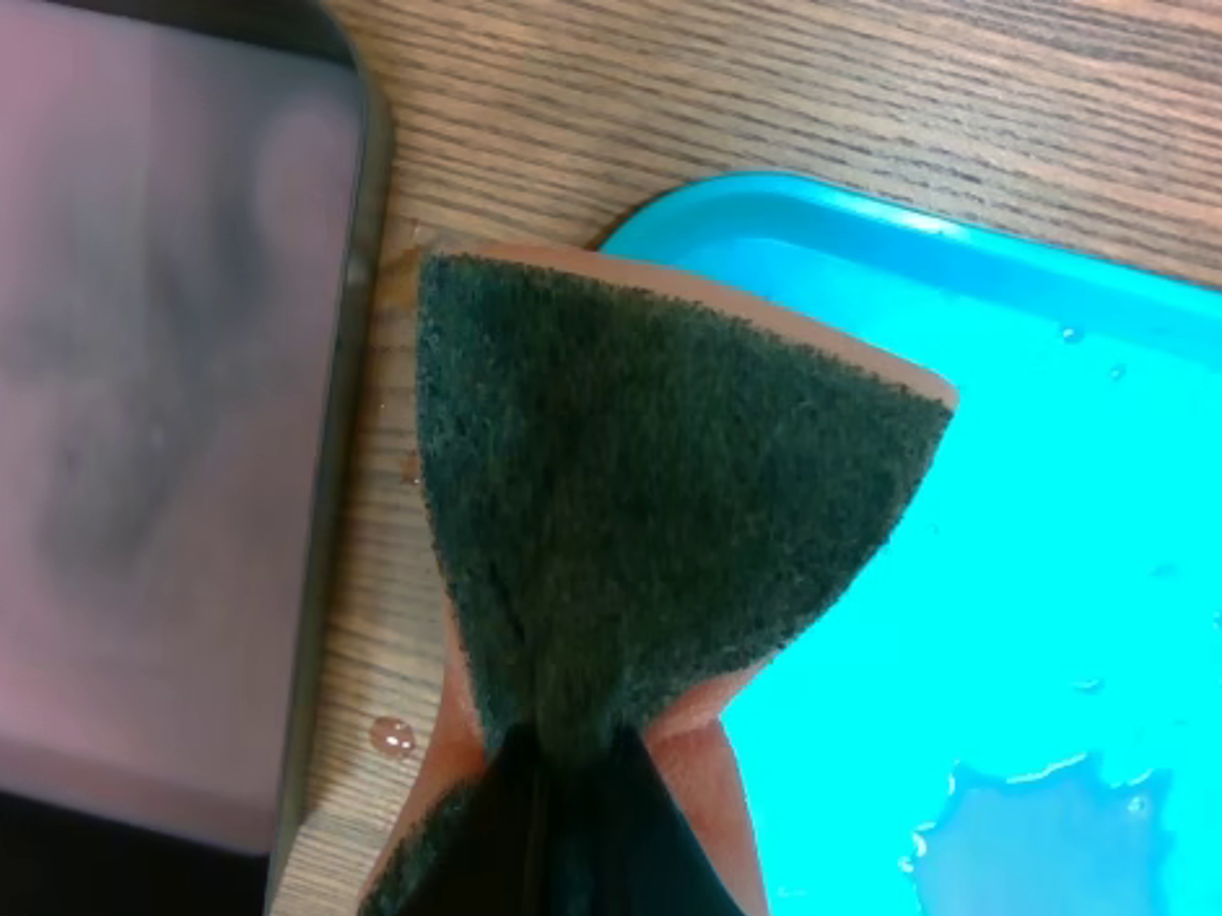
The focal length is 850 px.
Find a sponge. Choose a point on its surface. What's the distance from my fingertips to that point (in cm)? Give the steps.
Where the fingertips would meet: at (560, 767), depth: about 9.5 cm
Sponge: at (678, 445), depth: about 9.0 cm
Ahead = object depth - fingertip depth = 9.0 - 9.5 = -0.5 cm
Right of the fingertips: about 1.3 cm
Down from the fingertips: about -3.6 cm
Distance = sqrt(ahead^2 + right^2 + down^2) = sqrt((-0.5)^2 + 1.3^2 + (-3.6)^2) = 3.9 cm
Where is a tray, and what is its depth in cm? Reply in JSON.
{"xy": [1065, 738], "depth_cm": 24.2}
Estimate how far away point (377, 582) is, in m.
0.259
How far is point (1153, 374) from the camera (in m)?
0.215
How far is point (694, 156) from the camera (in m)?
0.218
